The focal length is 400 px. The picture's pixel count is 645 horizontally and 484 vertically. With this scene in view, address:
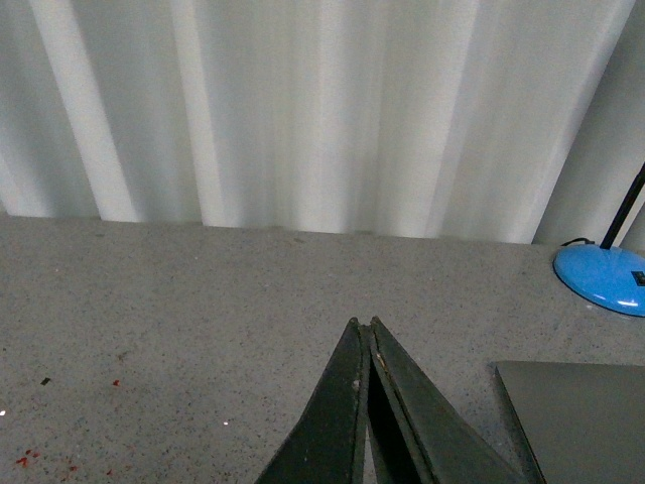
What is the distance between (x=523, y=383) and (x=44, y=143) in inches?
26.28

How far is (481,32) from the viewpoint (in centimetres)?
44.4

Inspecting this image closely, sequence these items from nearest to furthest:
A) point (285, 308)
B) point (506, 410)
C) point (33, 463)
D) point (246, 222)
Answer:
point (33, 463) < point (506, 410) < point (285, 308) < point (246, 222)

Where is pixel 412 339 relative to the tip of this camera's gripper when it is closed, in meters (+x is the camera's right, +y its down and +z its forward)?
(0.087, 0.075, 0.322)

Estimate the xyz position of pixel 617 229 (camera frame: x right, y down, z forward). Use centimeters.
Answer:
(39.2, -2.5, 52.8)

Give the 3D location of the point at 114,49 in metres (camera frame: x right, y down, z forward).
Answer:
(-0.247, -0.235, 0.473)

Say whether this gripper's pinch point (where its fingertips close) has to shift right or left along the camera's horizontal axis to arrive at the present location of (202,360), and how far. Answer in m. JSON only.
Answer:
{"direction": "left", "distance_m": 0.124}

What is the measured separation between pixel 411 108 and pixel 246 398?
1.263ft

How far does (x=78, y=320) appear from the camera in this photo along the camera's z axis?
0.421 m

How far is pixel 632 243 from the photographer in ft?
2.028

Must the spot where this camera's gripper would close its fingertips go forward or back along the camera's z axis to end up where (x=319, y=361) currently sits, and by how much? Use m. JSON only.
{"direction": "forward", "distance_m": 0.289}

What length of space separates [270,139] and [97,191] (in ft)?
0.858

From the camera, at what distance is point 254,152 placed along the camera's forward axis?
1.805 feet

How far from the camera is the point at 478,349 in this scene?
417 millimetres

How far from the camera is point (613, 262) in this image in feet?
1.734

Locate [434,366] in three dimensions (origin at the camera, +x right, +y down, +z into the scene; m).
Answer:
(0.111, 0.116, 0.394)

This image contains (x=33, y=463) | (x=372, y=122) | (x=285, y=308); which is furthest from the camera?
(x=372, y=122)

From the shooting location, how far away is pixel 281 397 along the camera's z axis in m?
0.353

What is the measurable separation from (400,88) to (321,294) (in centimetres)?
27.0

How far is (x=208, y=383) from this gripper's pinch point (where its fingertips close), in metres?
0.300

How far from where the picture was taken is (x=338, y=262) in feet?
1.770

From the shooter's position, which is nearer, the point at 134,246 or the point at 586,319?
the point at 586,319

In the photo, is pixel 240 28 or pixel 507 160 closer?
pixel 240 28

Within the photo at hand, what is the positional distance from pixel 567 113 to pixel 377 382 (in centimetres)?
53.2

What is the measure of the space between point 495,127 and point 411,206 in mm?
148

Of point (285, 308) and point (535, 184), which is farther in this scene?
point (535, 184)

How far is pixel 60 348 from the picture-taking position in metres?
0.387
